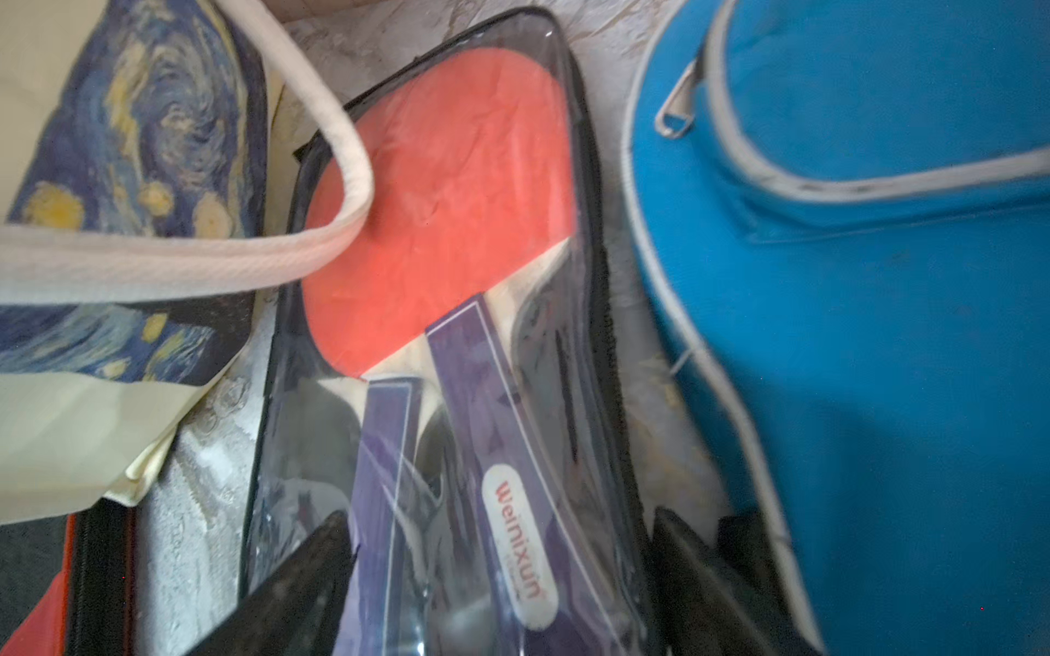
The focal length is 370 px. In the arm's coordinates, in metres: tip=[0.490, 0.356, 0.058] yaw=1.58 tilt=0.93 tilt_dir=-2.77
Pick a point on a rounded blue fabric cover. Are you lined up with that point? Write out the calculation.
Rounded blue fabric cover: pixel (852, 341)
Spot straight below the gripper: (528, 529)
Gap right in the image ≈ 0.081 m
Gap up in the image ≈ 0.038 m
Image right, in the arm's axes = (cos(yaw), sin(yaw)) = (cos(1.58), sin(1.58)) = (-0.009, 1.000)
Image up, in the arm's axes = (-sin(yaw), cos(yaw)) = (-1.000, -0.009)
Move = gap right * image right + gap up * image up = 0.081 * (-0.009, 1.000) + 0.038 * (-1.000, -0.009) = (-0.039, 0.081) m
Goal = tip + move = (0.490, 0.356) + (-0.039, 0.081) = (0.451, 0.437) m
Distance to move = sqrt((-0.039)^2 + 0.081^2) = 0.090 m
Lined up (within 0.02 m)? 0.090 >= 0.02, so no
